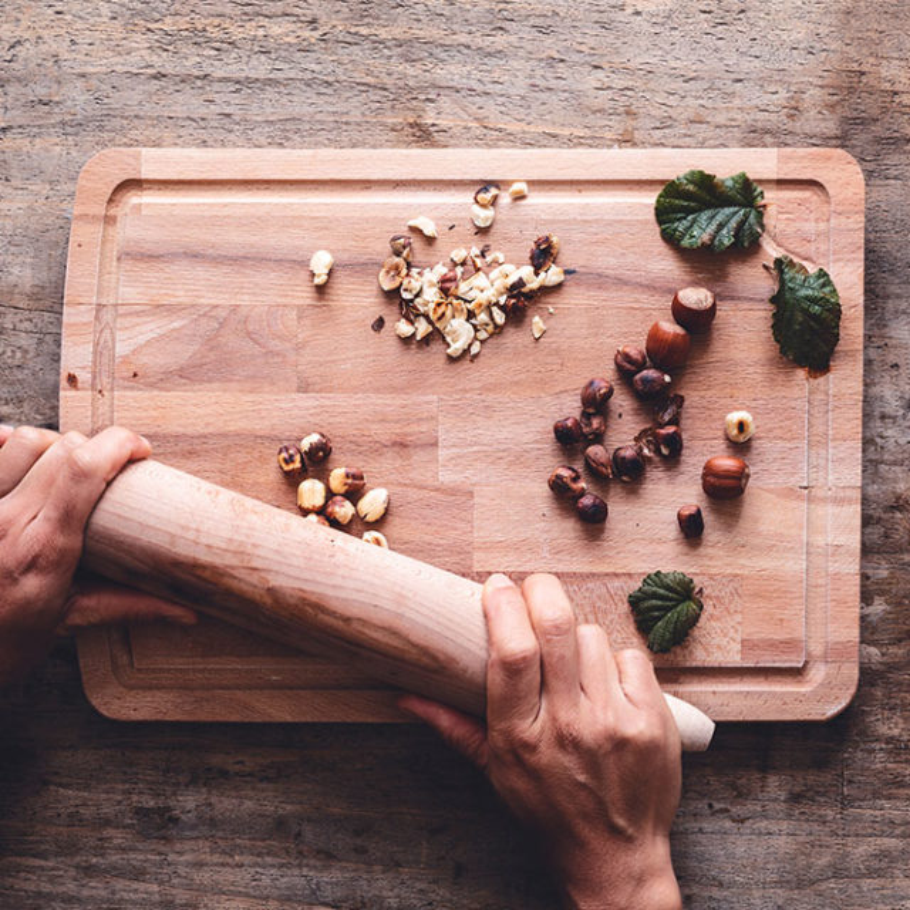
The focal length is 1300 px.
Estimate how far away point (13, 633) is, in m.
0.555
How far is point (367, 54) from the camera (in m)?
0.609
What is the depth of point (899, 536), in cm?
60.5
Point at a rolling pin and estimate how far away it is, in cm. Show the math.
Position in the image: (304, 585)
Edges: (95, 508), (710, 738)
Apparent span = √((710 − 95)² + (738 − 508)²) = 657 px
Actual span ≈ 27.3 cm
Distance from the camera = focal length × actual span ÷ apparent span = 1300 × 27.3 ÷ 657 = 54.0 cm
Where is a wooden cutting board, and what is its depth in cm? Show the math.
Position in the image: (475, 428)
Edges: (66, 320), (856, 474)
Apparent span = √((856 − 66)² + (474 − 320)²) = 805 px
Actual span ≈ 36.3 cm
Distance from the camera = focal length × actual span ÷ apparent span = 1300 × 36.3 ÷ 805 = 58.6 cm
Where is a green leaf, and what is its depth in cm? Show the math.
Position in the image: (805, 314)
Edges: (788, 256), (816, 370)
Apparent span = √((816 − 788)² + (370 − 256)²) = 117 px
Actual span ≈ 5.2 cm
Distance from the camera = focal length × actual span ÷ apparent span = 1300 × 5.2 ÷ 117 = 57.8 cm
